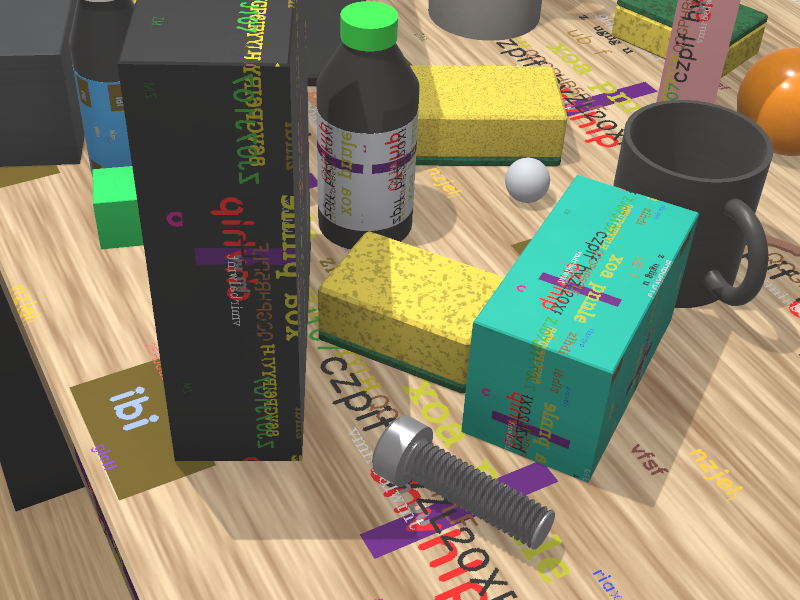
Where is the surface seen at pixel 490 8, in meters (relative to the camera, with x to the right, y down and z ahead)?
(0.066, -0.214, 0.840)

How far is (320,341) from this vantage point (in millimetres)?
609

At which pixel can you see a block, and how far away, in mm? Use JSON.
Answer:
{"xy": [116, 208], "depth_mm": 642}

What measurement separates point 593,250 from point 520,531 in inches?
5.61

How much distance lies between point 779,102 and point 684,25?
0.086 meters

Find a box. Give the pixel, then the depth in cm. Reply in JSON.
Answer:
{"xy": [224, 216], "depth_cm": 44.7}

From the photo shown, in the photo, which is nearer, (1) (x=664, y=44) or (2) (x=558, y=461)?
(2) (x=558, y=461)

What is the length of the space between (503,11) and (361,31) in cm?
28.3

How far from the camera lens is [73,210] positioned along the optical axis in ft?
2.248

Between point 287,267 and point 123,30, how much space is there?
0.758 feet

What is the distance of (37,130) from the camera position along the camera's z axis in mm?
700

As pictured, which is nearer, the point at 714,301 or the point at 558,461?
the point at 558,461

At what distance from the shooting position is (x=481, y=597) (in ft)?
1.619

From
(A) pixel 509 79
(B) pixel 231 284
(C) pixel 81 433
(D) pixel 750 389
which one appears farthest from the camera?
(A) pixel 509 79

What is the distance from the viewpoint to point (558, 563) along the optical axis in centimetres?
50.8

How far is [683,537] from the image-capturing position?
52.1cm

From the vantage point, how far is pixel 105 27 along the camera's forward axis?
61.8 cm

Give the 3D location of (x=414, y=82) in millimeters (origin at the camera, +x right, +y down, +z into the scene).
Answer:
(8, -117, 619)

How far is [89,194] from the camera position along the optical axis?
2.289ft
